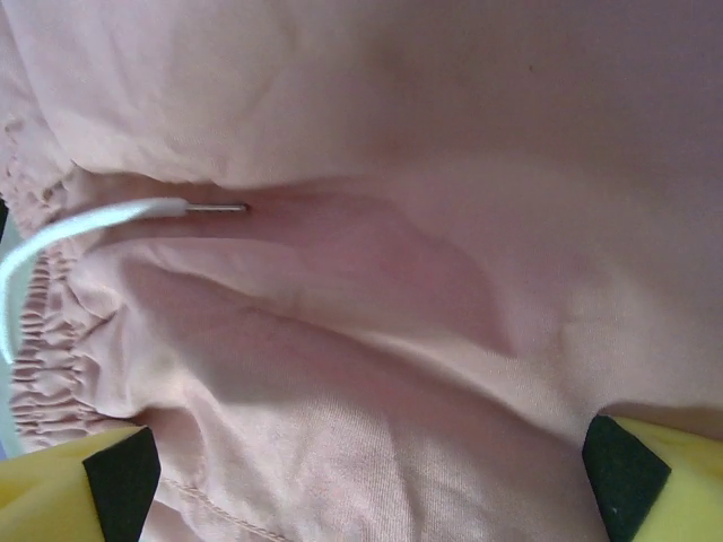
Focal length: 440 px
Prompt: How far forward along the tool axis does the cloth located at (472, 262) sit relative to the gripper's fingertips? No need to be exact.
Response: About 2 centimetres.

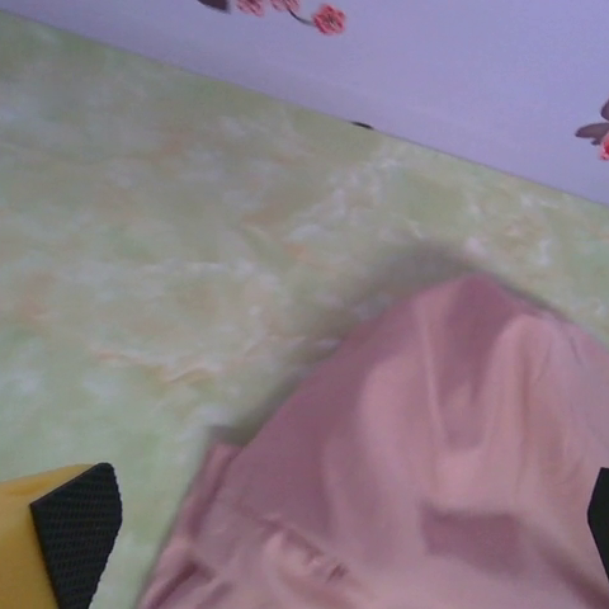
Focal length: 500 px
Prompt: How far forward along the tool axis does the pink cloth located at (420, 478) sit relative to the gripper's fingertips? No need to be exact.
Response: About 11 centimetres.

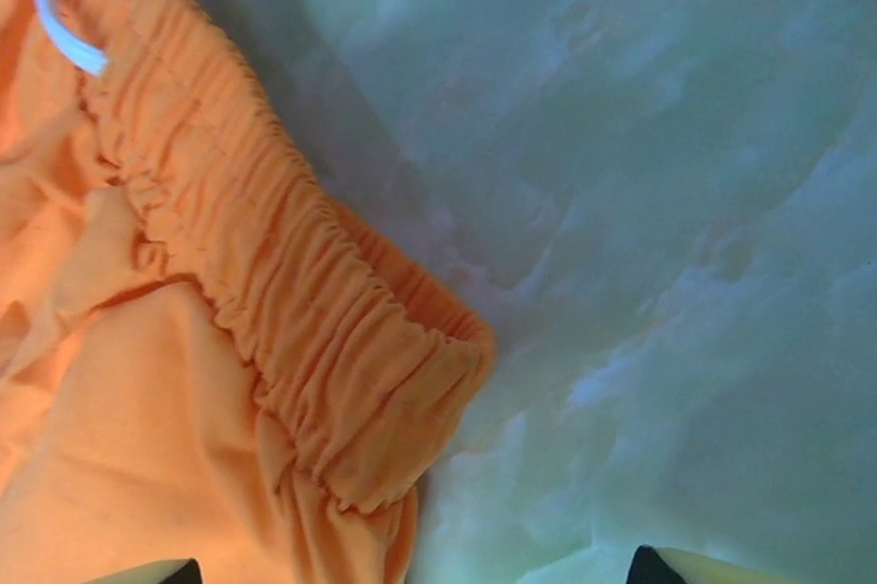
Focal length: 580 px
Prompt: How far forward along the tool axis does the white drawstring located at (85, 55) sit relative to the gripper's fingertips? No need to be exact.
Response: About 7 centimetres.

